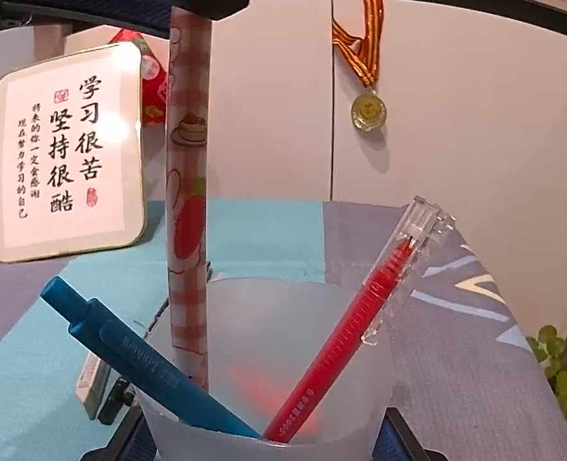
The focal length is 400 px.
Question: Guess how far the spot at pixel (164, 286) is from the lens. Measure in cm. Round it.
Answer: 32

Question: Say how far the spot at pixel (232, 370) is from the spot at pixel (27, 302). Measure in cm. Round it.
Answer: 26

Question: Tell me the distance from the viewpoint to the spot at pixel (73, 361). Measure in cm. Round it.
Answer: 23

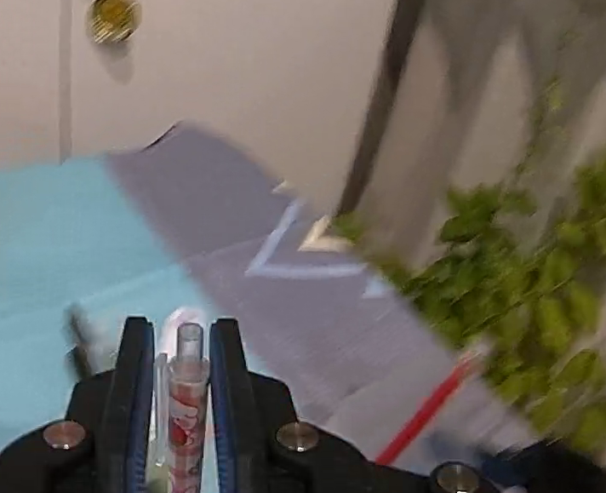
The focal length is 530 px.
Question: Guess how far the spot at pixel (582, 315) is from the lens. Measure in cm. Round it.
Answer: 62

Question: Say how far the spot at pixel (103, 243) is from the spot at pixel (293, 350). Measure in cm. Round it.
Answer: 18

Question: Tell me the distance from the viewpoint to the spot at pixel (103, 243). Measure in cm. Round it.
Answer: 42

